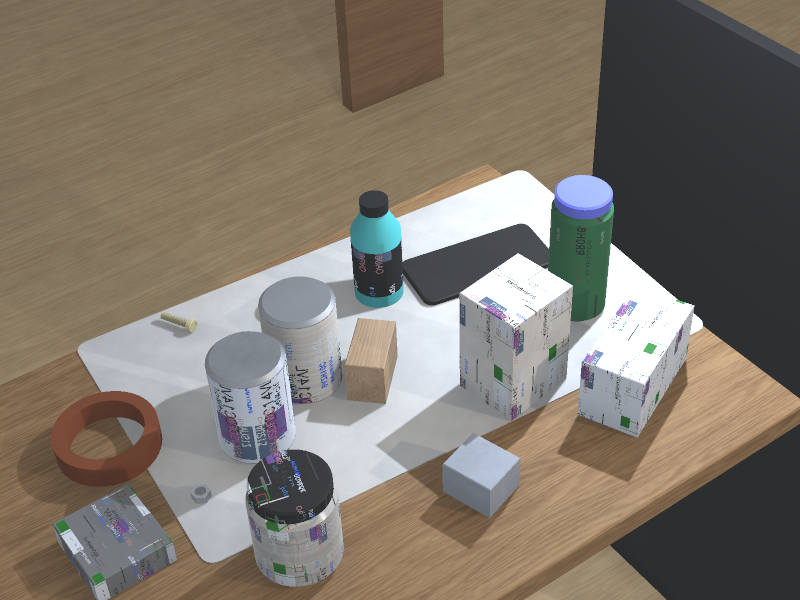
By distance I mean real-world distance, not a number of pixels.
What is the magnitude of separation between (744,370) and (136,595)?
24.75 inches

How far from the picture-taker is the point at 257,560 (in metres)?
1.122

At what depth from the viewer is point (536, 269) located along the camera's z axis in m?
1.233

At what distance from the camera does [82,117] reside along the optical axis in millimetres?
3130

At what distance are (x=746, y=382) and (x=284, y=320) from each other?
1.518ft

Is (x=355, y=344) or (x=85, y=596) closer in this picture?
(x=85, y=596)

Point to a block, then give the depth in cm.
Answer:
(371, 360), 125.5 cm

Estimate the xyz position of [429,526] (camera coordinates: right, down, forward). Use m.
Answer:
(0.027, 0.204, 1.166)

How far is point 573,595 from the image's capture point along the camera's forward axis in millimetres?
2051

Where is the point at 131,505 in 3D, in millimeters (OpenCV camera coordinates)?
(-241, 184, 1161)

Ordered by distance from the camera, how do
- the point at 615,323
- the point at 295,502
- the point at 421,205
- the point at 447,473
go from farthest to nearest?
the point at 421,205 → the point at 615,323 → the point at 447,473 → the point at 295,502

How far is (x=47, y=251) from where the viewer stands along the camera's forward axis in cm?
274.8

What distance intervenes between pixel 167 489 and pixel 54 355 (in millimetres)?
1378

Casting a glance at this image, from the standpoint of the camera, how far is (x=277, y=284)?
1253 millimetres

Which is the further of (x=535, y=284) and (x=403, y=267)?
(x=403, y=267)

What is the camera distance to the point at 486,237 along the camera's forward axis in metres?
1.457

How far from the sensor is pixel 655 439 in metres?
1.234

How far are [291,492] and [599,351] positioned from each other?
33.4cm
